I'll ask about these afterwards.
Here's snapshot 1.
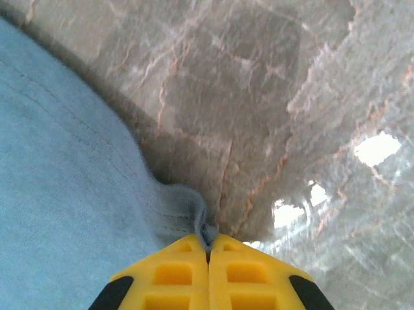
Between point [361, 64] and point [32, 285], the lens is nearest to point [361, 64].
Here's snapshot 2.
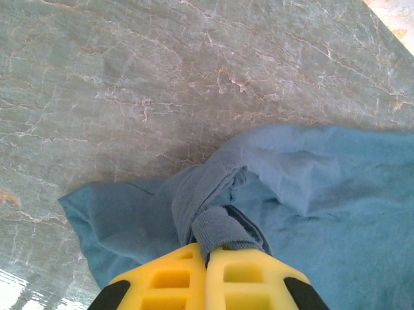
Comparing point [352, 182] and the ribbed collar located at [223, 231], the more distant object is point [352, 182].
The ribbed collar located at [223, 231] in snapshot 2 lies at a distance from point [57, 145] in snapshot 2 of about 20 cm.
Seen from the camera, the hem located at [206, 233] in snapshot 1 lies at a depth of 9 cm.
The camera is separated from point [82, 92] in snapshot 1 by 8 cm.
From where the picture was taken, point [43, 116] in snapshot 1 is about 8 cm away.
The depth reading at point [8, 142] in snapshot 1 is 9 cm.
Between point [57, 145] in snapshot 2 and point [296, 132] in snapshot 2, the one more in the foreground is point [57, 145] in snapshot 2.
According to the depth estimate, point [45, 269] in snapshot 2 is 22 cm from the camera.
